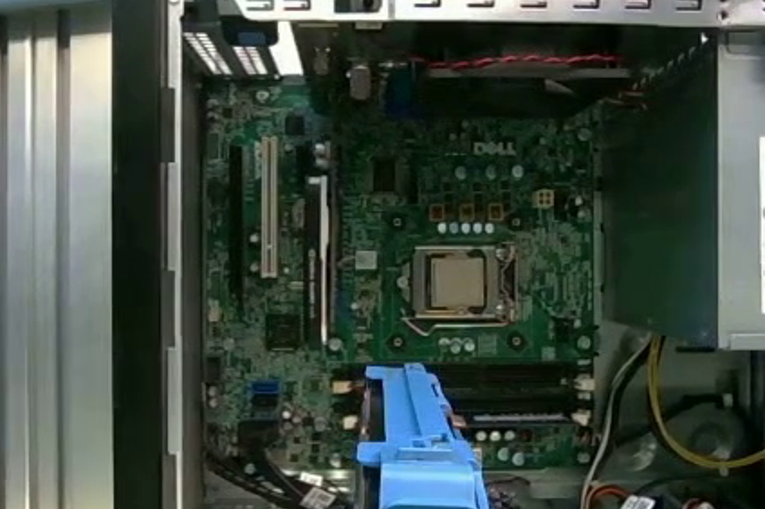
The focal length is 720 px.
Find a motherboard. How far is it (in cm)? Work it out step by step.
Location: (379, 235)
Edges: (206, 275), (594, 275)
Size in the image = 594 − 206 = 388 px
True size ≈ 24.3 cm
Distance = focal length × true size / size in the image = 720 × 24.3 / 388 = 45.1 cm
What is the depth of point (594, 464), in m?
0.441
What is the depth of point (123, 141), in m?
0.288
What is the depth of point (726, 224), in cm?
31.1
